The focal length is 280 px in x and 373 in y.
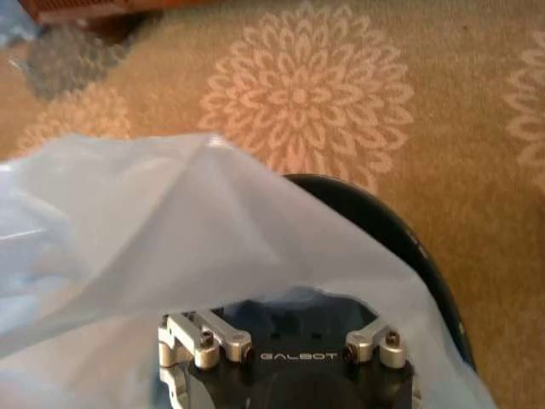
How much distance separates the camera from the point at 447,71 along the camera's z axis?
548 millimetres

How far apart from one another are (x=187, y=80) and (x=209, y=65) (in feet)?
0.191

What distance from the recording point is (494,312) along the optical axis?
0.400m

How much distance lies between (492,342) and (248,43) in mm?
643

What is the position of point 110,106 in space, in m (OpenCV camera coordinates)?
(-0.407, -0.190, 0.680)

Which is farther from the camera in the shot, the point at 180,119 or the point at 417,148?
the point at 180,119

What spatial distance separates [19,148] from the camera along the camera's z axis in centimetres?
68.4

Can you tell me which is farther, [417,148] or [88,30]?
[88,30]

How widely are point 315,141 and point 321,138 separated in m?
0.013

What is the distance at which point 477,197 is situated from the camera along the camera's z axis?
0.457m

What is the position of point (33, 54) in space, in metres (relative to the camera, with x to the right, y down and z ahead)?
(-0.710, -0.342, 0.811)

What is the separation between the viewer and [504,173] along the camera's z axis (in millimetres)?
462

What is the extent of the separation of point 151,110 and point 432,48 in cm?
62.8

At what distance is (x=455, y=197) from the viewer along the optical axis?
0.464 metres

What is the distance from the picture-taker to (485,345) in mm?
389

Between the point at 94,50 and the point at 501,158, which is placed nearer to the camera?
the point at 501,158

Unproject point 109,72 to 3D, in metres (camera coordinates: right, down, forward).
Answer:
(-0.436, -0.269, 0.724)

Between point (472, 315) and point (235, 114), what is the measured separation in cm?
50.4

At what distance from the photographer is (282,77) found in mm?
617

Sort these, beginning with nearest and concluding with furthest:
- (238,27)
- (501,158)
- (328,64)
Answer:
(501,158) → (328,64) → (238,27)

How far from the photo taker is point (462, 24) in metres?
0.579

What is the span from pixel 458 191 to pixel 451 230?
57 mm

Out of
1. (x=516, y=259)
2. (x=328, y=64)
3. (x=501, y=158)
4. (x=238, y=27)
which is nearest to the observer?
(x=516, y=259)
